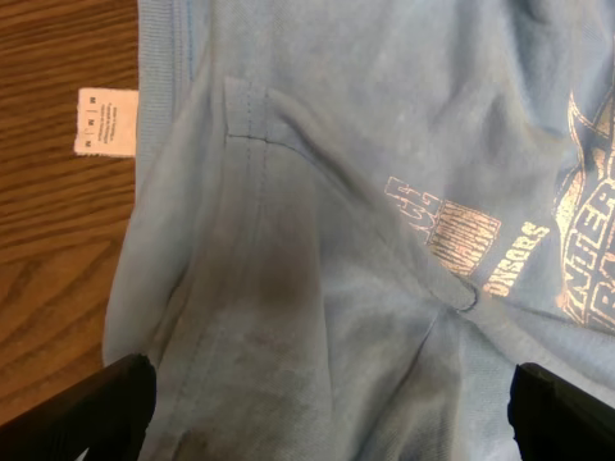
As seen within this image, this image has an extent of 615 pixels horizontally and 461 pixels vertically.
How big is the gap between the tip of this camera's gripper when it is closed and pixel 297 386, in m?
0.071

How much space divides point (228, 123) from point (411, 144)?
72mm

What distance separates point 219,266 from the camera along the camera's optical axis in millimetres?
165

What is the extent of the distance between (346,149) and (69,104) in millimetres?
110

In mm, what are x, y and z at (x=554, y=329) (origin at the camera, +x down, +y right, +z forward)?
(40, 98, 158)

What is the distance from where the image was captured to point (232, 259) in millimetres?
165

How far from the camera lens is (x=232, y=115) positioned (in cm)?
16.4

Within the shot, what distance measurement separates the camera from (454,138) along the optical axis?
162mm

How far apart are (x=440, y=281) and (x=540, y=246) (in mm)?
43

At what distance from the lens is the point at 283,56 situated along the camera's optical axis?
0.165m

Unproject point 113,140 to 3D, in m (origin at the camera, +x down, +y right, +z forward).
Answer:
(-0.036, -0.076, 0.169)

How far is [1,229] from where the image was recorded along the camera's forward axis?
169 mm

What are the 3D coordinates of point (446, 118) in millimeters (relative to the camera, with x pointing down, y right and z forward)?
(-45, 56, 163)

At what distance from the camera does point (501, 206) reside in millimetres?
160

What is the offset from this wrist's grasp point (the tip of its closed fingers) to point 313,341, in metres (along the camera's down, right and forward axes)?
(0.009, -0.003, 0.066)

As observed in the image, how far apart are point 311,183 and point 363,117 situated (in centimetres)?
3.3

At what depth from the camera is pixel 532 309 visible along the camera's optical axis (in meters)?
0.160

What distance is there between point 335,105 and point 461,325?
101mm

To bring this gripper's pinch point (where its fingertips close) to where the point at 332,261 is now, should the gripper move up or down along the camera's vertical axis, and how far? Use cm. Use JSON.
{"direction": "up", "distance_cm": 2.2}

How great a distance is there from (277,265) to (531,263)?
101 mm

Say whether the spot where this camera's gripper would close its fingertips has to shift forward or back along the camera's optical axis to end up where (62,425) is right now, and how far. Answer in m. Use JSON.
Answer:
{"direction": "back", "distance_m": 0.028}

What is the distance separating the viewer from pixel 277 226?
6.46 inches
